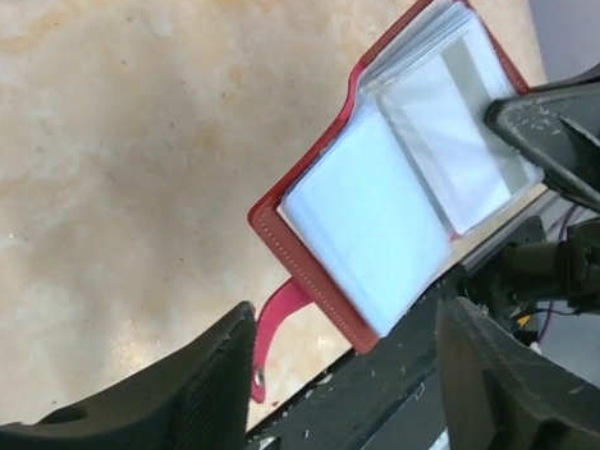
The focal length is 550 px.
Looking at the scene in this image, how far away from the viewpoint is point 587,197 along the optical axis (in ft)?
0.892

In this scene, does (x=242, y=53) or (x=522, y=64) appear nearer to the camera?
(x=242, y=53)

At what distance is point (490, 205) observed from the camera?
272 millimetres

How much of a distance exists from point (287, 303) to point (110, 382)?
4.30 inches

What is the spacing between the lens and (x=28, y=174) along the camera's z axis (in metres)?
0.275

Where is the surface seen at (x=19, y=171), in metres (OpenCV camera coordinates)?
(-0.130, -0.025, 0.272)

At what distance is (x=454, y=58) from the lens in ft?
0.811

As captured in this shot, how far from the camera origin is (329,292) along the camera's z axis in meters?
0.234

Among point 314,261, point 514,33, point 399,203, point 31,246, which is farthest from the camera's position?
point 514,33

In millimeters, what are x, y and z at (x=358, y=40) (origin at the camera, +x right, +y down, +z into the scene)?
(49, -151, 453)

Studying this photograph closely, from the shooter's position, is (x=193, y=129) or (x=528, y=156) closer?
(x=528, y=156)

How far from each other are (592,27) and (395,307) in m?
0.646

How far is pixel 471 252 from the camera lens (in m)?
0.543

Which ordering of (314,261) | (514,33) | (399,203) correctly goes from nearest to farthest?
(314,261), (399,203), (514,33)

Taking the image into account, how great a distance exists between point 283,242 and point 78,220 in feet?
0.408

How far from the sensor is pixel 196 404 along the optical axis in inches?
3.52

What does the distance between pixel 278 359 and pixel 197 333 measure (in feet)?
0.209

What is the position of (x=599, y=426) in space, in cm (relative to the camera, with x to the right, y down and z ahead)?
(4.0, 2.7, 6.9)

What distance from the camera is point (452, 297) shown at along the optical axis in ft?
1.672

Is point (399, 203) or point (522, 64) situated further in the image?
point (522, 64)

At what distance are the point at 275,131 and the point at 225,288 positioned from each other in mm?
114

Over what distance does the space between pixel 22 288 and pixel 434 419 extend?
1.120 ft

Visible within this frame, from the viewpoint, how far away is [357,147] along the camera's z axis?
23.1cm
